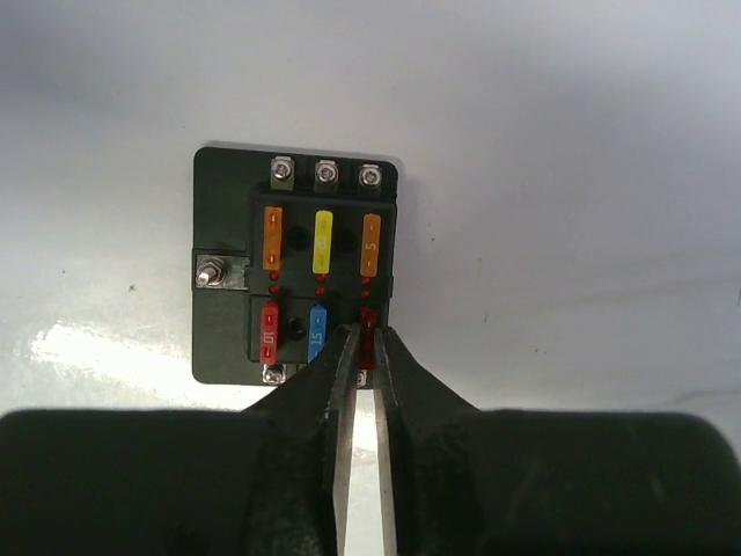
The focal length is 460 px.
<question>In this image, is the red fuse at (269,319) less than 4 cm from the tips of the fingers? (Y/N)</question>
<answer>Y</answer>
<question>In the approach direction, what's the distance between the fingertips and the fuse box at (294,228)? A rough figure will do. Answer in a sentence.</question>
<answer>Along the tool axis, the fuse box sits beyond the tool tip by 2 cm.</answer>
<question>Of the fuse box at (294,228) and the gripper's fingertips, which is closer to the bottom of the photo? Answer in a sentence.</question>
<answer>The gripper's fingertips are closer to the bottom edge than the fuse box at (294,228).</answer>
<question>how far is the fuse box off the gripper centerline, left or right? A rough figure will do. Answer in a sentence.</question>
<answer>The horizontal offset in the image from the tool tip to the fuse box is 2 cm to the left.</answer>
